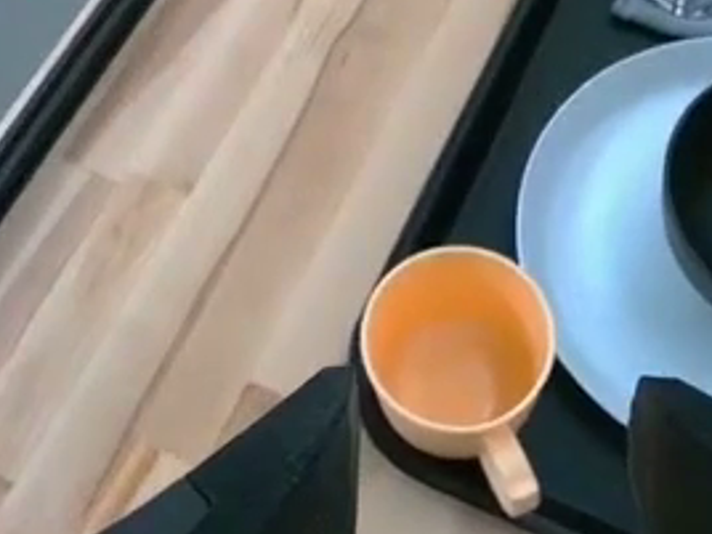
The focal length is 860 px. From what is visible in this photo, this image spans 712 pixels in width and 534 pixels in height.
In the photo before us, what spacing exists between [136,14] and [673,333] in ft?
1.295

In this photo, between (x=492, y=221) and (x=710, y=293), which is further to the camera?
(x=492, y=221)

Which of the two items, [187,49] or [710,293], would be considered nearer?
[710,293]

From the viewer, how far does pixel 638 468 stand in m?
0.100

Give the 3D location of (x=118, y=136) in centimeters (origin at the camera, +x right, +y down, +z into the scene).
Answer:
(-14.7, -8.1, 54.6)

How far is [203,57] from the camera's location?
22.16 inches

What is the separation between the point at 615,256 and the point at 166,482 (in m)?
0.274

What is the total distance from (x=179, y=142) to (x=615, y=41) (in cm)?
28.2

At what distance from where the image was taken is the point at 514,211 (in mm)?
498

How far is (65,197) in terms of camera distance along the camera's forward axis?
533mm

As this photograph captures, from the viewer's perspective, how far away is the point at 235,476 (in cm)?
7.6

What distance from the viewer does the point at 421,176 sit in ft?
1.687

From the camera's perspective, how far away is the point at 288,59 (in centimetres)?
55.6

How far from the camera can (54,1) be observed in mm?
1691

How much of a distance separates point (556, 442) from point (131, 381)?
234 millimetres

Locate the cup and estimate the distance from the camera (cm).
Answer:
(458, 354), 45.2 cm

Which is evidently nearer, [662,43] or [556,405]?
[556,405]

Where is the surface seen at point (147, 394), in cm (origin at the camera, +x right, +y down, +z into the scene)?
(-11.3, 7.0, 48.1)
